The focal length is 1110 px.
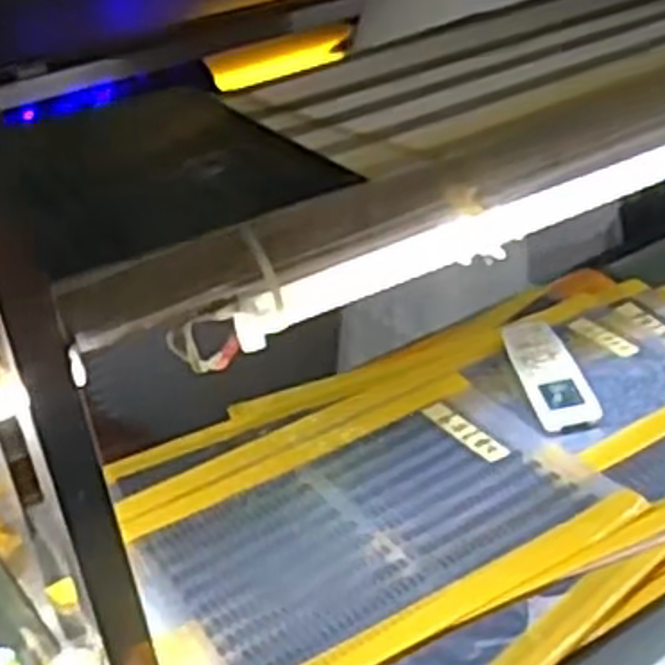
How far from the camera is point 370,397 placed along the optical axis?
41.15 inches

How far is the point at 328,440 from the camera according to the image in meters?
1.000

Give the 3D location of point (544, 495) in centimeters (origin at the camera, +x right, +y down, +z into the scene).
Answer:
(17.0, 13.2, 89.4)

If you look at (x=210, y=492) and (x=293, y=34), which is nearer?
(x=210, y=492)

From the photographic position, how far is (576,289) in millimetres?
1172

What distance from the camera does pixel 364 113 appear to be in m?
0.847

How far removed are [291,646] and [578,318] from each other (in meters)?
0.491

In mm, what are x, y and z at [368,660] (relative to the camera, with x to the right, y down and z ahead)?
(24, 221, 757)

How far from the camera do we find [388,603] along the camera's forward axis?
0.819 metres

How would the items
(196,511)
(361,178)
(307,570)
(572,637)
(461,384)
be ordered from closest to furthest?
(361,178) → (572,637) → (307,570) → (196,511) → (461,384)

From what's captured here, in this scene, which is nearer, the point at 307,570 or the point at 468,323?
the point at 307,570

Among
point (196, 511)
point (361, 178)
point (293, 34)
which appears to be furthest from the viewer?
point (293, 34)

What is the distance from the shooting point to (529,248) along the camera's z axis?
5.387 ft

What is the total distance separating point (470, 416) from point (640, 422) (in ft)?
0.490

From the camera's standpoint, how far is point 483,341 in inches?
43.32

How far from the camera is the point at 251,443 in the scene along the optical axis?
1013mm

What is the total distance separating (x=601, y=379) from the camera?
1031 millimetres

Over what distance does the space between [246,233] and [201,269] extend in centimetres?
3.3

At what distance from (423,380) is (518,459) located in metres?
0.149

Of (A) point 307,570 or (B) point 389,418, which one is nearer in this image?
(A) point 307,570

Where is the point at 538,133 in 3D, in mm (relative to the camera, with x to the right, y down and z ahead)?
(136, -132, 729)

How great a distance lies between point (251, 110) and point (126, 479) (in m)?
0.345

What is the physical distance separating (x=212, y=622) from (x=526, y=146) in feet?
1.341
